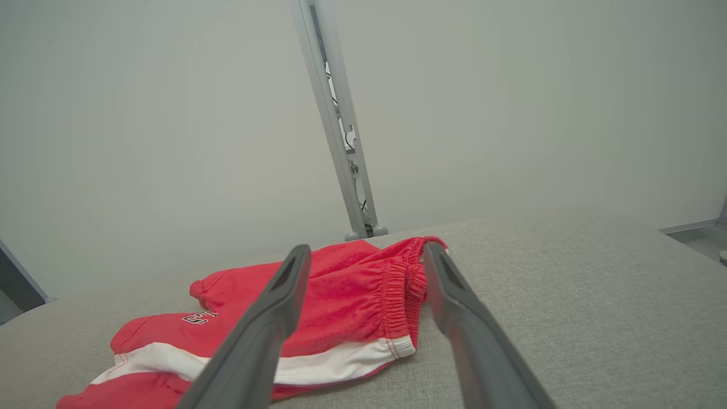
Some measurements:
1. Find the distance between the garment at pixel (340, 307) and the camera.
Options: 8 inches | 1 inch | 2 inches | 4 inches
8 inches
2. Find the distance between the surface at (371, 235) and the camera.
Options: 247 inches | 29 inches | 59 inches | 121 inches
29 inches
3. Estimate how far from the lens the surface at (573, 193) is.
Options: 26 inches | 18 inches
26 inches
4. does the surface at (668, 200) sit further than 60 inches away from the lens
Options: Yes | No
No
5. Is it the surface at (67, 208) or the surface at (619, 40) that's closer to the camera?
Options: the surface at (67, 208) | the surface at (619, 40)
the surface at (619, 40)
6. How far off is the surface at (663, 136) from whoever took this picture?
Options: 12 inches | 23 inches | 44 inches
23 inches
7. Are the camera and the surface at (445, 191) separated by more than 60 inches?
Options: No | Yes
No
